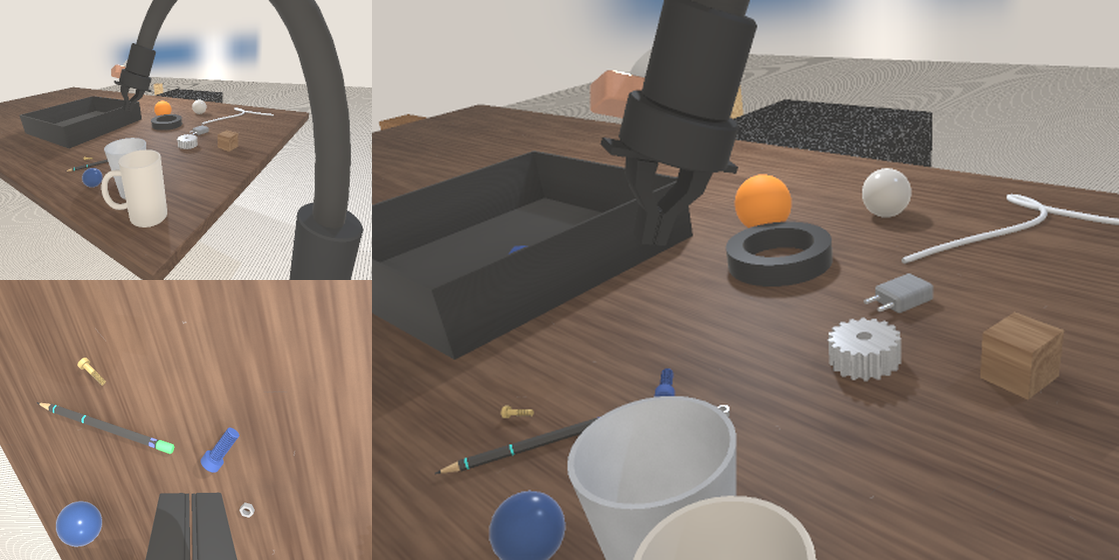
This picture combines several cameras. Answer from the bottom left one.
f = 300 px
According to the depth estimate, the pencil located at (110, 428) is 24.9 cm from the camera.
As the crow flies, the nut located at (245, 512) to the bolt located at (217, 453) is 5.9 cm.
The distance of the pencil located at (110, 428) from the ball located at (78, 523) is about 9.7 cm.
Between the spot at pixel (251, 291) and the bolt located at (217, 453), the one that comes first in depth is the spot at pixel (251, 291).
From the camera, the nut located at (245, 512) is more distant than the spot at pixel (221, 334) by 3.8 cm.
